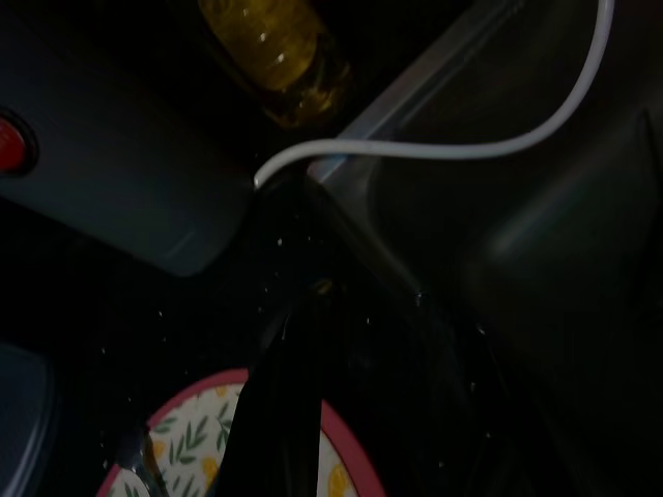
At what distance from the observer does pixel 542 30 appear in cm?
32.8

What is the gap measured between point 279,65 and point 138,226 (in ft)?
0.53

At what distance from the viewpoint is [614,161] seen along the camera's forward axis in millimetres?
383

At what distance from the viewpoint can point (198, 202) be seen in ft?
0.97

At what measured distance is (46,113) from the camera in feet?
0.75

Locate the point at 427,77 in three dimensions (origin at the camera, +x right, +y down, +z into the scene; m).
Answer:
(0.074, -0.134, 0.327)

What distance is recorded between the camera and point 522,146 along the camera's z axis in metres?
0.33

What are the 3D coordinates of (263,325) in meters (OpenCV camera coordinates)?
(-0.042, 0.048, 0.259)

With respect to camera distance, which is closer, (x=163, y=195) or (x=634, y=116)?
(x=163, y=195)

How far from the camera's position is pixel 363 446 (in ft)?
0.54

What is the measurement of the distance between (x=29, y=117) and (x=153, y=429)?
0.18 meters

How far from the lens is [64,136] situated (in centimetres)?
23.6

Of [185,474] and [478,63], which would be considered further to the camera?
[478,63]

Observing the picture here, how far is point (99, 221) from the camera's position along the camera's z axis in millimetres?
274

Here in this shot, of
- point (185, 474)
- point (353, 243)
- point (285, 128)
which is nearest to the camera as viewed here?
point (185, 474)

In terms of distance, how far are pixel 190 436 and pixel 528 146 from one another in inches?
12.37

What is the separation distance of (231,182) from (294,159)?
0.170ft

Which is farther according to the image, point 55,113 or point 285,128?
point 285,128

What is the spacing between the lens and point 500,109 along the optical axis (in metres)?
0.35

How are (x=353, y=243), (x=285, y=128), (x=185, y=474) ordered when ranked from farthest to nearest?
1. (x=285, y=128)
2. (x=353, y=243)
3. (x=185, y=474)

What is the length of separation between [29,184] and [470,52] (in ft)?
1.04

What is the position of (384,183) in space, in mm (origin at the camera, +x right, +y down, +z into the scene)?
(40, -50, 322)

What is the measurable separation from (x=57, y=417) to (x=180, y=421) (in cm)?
18.2
